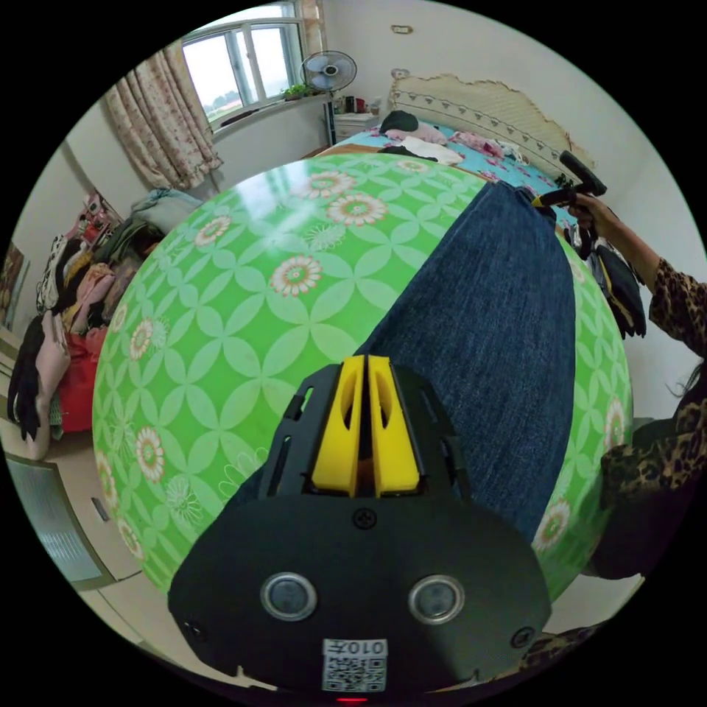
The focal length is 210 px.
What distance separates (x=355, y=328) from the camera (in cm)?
22.9

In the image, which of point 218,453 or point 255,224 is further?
point 255,224

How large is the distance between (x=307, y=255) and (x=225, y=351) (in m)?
0.17

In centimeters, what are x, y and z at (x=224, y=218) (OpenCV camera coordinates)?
(-27.1, -29.5, 31.8)

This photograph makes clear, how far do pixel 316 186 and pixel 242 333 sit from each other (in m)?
0.34

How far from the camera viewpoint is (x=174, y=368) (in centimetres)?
22.9

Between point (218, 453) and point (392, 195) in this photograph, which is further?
point (392, 195)

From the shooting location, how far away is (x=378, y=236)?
0.27 m

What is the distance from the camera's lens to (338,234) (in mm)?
277

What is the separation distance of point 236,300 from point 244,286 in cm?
2.3

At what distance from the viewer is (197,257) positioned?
0.29 metres

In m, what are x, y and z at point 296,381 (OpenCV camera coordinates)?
(-0.063, 0.022, 0.214)

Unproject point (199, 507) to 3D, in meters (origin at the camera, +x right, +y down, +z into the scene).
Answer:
(-0.196, 0.184, 0.176)

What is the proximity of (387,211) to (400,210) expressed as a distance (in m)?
0.02

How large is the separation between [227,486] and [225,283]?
0.27 m

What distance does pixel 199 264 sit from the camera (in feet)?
0.93

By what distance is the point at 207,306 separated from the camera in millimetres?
254

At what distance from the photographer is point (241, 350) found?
9.09 inches

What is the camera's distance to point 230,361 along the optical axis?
22.7cm

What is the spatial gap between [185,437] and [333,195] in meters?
0.46
